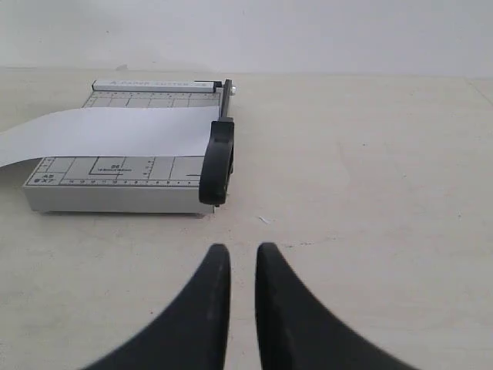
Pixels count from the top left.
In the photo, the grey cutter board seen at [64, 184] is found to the left of the gripper.
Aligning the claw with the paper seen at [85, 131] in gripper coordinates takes 17.7 centimeters left and 3.9 centimeters down.
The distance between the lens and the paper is 43.2 centimeters.
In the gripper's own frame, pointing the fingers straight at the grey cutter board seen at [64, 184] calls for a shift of 16.6 centimeters left and 6.7 centimeters down.
